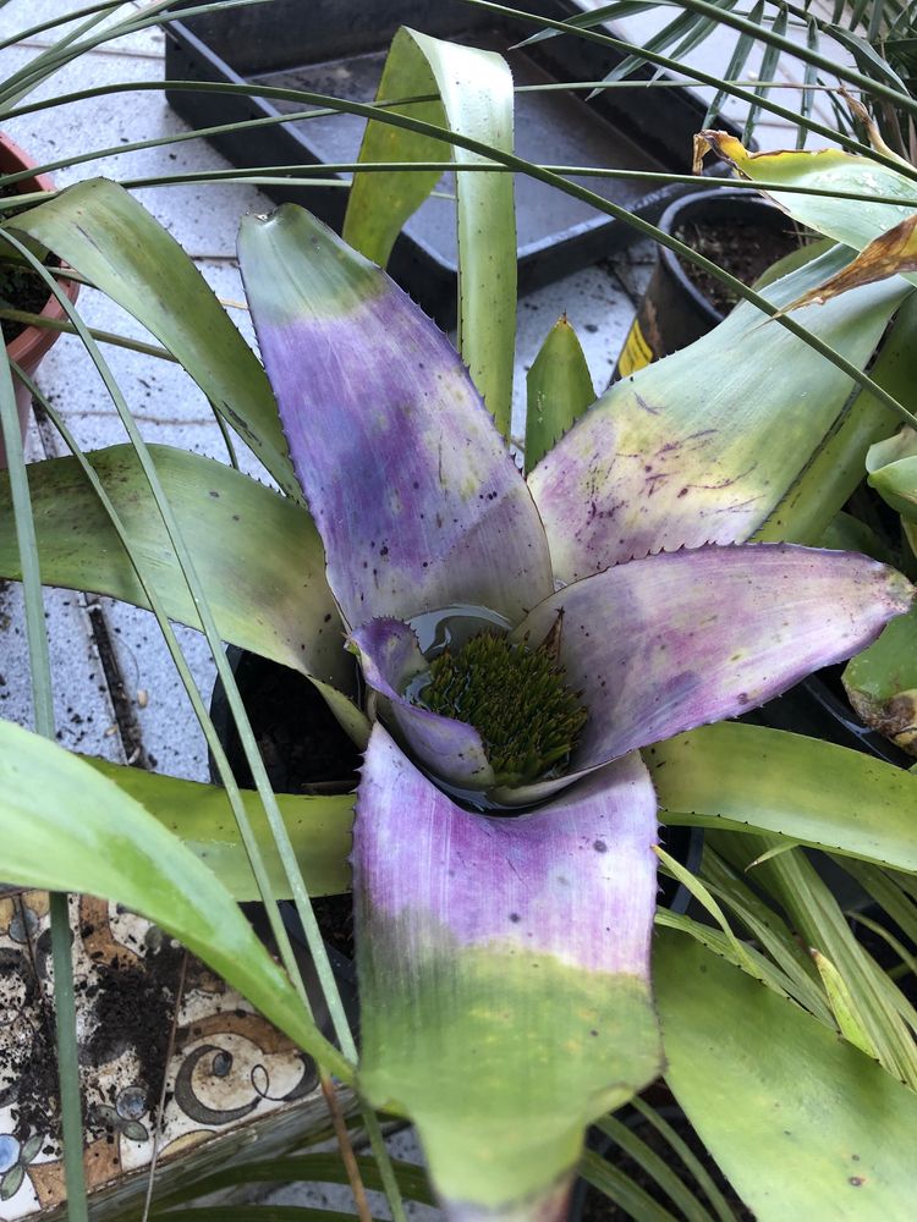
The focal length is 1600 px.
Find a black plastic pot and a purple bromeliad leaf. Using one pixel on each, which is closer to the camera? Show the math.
Black plastic pot: at (674, 285), depth ≈ 103.0 cm
Purple bromeliad leaf: at (385, 434), depth ≈ 71.5 cm
Depths: 71.5 < 103.0
Closer: purple bromeliad leaf
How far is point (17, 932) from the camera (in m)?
0.800
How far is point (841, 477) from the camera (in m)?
0.822
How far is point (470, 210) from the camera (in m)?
0.782
